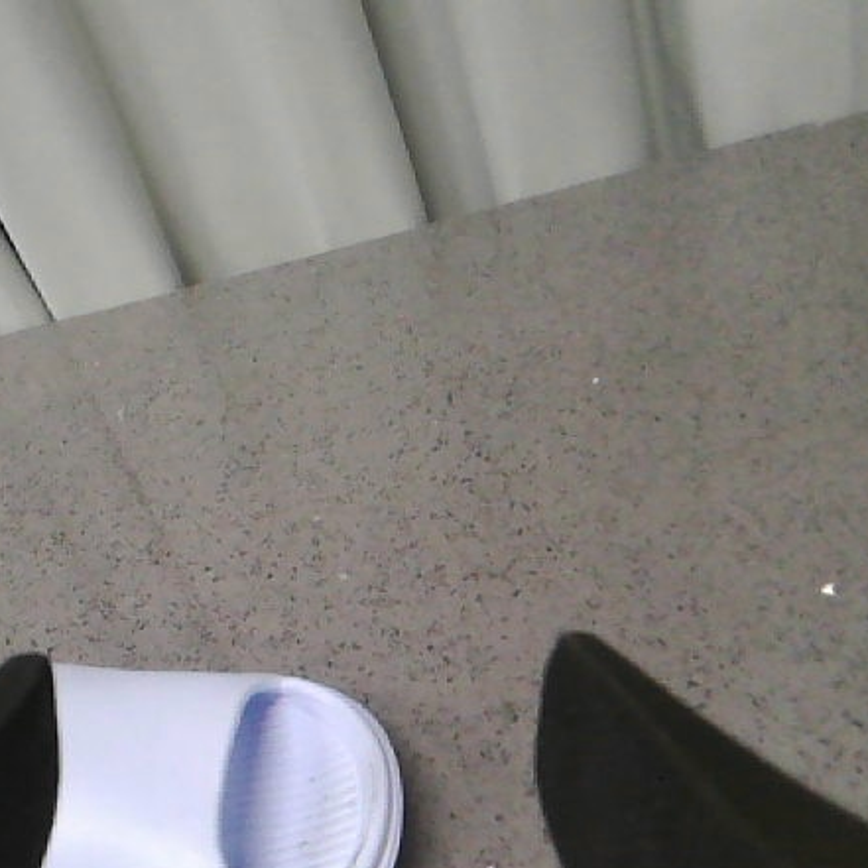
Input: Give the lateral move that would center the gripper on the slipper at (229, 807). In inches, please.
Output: 0.8 in to the left
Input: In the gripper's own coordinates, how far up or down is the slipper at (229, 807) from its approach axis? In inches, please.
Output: 5.0 in down
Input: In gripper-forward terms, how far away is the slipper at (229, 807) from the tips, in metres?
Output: 0.130 m
